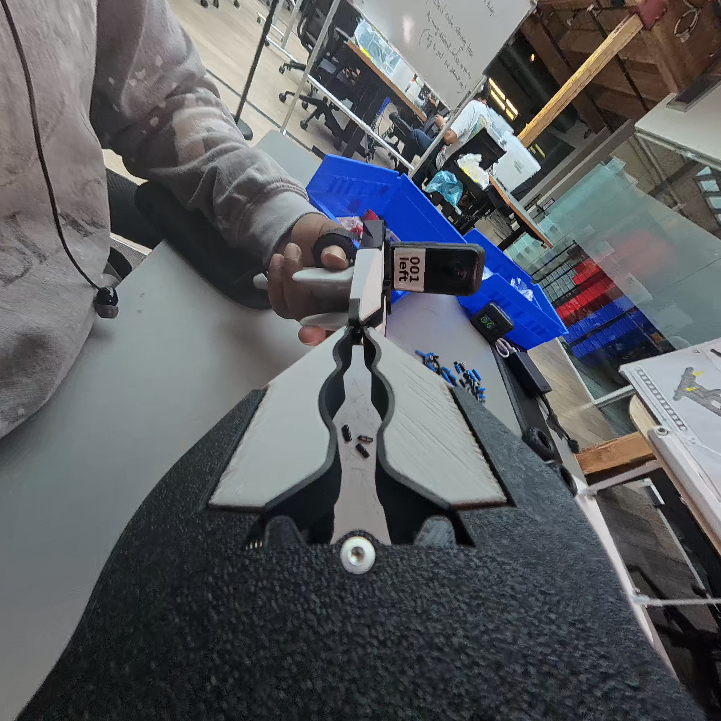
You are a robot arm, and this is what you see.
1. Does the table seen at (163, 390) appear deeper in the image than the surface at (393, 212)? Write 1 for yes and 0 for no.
0
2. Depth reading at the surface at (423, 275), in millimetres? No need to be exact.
281 millimeters
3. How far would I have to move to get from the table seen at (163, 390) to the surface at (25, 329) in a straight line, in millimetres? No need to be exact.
80 millimeters
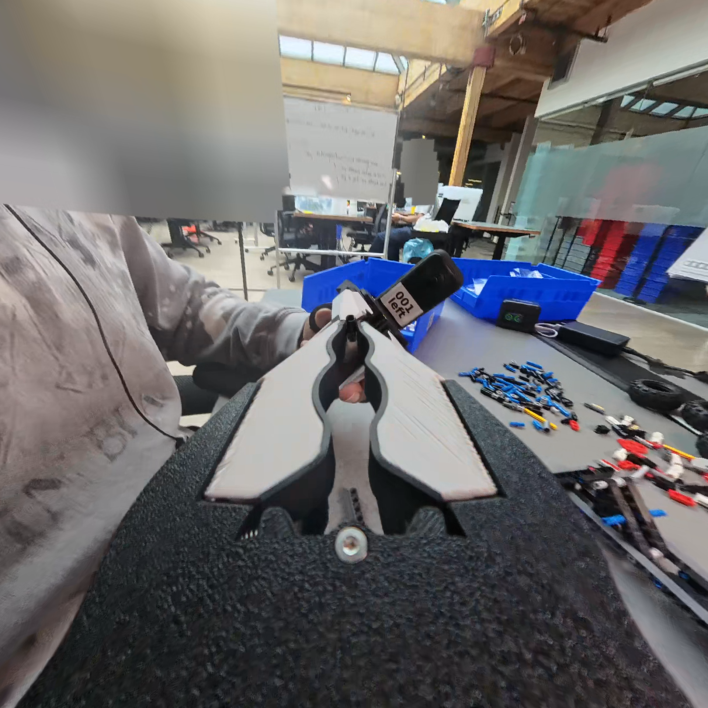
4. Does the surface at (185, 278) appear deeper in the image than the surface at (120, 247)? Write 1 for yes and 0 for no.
1
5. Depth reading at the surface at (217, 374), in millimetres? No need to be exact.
377 millimeters
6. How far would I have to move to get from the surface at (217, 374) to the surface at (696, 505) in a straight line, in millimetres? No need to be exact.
510 millimeters
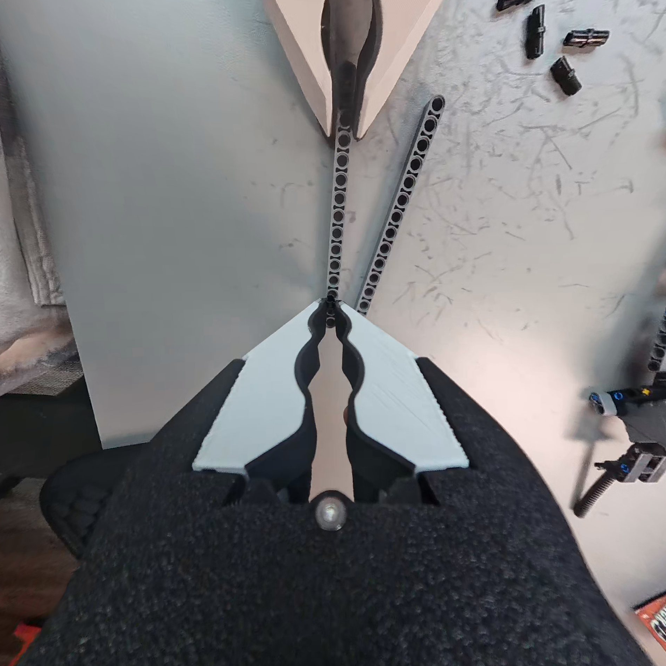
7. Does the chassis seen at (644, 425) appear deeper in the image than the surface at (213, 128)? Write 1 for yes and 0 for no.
1
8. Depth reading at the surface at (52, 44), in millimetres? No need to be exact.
118 millimeters
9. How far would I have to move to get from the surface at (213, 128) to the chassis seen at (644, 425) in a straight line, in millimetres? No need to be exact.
294 millimeters
